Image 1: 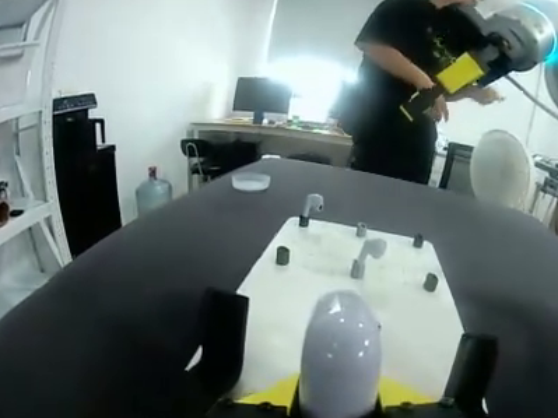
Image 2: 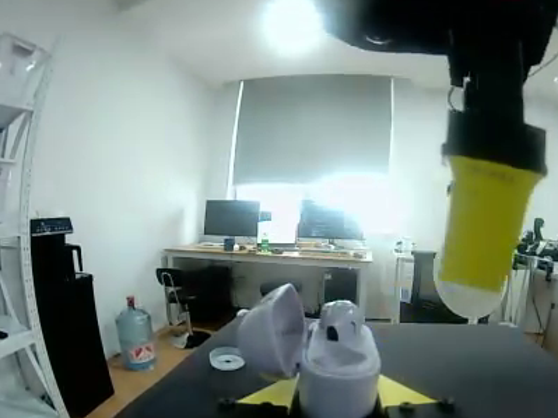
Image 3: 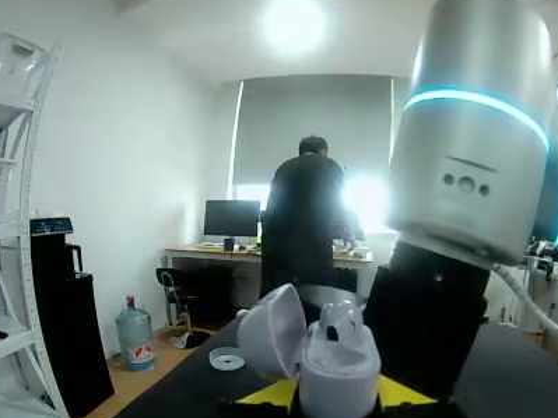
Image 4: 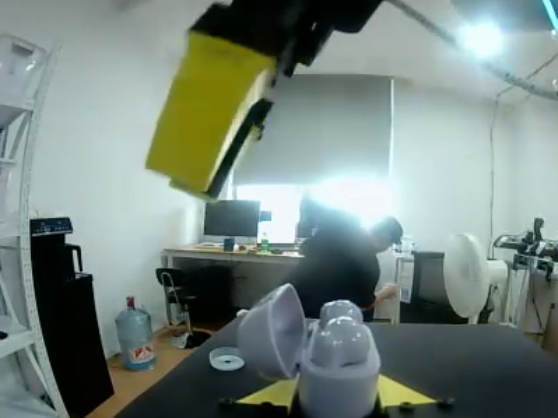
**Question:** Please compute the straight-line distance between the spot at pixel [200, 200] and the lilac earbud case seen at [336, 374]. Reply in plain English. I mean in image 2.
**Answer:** About 294.7 cm apart.

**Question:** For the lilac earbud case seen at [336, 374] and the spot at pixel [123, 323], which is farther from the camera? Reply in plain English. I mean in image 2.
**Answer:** Farther: the spot at pixel [123, 323]

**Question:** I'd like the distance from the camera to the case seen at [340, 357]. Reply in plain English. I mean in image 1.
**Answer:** 6.7 cm or so.

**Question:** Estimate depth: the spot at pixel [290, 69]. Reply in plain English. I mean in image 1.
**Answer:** About 260.6 cm.

